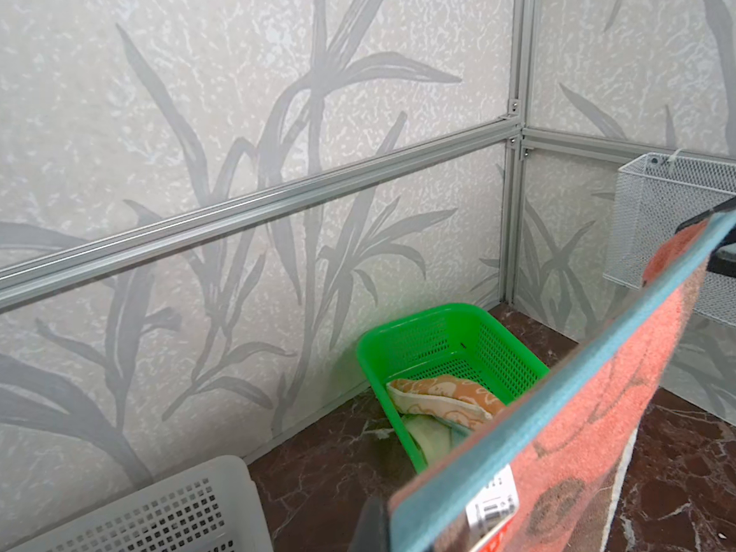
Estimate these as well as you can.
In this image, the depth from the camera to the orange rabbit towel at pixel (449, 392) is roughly 65.4 cm.
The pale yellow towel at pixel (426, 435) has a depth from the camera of 65.0 cm.
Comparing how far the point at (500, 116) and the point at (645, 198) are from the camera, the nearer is the point at (645, 198).
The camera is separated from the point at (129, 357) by 59.3 cm.
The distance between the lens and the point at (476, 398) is 62.4 cm.
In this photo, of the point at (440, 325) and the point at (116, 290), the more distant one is the point at (440, 325).
